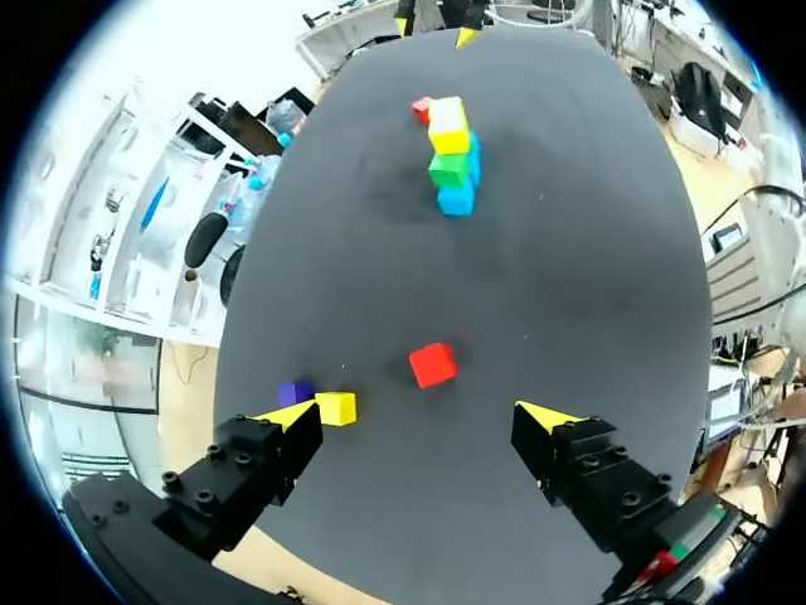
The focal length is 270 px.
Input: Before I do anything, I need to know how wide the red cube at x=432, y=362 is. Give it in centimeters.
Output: Roughly 3.4 centimeters.
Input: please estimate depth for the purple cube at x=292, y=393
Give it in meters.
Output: Roughly 0.254 meters.
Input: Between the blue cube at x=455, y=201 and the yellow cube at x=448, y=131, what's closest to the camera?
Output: The yellow cube.
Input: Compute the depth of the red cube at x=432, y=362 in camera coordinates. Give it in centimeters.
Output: Roughly 21.6 centimeters.
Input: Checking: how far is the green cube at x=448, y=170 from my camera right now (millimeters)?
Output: Roughly 219 millimeters.
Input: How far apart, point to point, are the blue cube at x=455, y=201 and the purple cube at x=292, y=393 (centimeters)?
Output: Roughly 26.3 centimeters.
